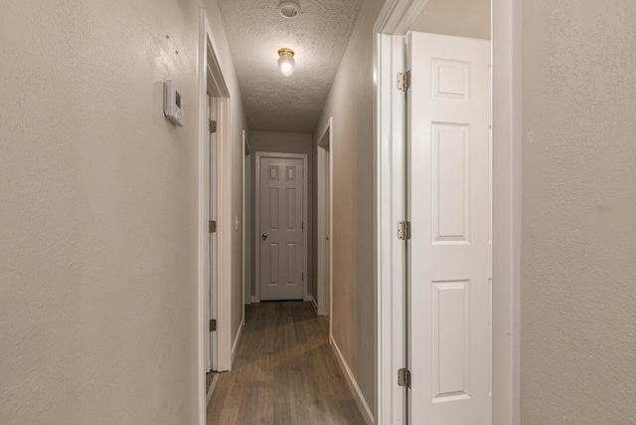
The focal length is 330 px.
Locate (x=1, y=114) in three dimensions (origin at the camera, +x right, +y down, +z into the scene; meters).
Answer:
(-0.41, -0.13, 0.42)

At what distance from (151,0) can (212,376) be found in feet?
7.60

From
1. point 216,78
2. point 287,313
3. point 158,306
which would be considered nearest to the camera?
point 158,306

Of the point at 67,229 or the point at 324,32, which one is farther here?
the point at 324,32

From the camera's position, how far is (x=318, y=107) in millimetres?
3678

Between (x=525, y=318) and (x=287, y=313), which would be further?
(x=287, y=313)

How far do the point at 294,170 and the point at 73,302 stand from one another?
423cm

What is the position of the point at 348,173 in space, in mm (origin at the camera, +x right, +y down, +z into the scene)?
(219, -280, 2359)

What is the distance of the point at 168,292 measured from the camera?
1087mm

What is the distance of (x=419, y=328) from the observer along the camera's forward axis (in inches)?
62.4

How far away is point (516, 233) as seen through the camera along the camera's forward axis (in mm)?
734

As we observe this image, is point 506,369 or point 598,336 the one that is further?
point 506,369

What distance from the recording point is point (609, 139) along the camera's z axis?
1.78 ft

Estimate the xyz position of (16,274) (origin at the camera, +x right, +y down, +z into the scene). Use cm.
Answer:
(-41, 8, 45)

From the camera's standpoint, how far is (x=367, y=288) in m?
1.86

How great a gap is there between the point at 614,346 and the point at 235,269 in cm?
258

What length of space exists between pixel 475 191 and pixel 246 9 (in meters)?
1.70

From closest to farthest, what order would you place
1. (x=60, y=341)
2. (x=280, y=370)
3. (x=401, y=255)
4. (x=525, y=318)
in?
(x=60, y=341), (x=525, y=318), (x=401, y=255), (x=280, y=370)

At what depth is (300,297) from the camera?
4684 mm

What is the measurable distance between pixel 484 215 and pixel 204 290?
144cm

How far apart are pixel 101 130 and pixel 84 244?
23cm

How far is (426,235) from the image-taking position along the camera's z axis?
159 centimetres

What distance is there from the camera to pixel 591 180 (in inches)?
22.5
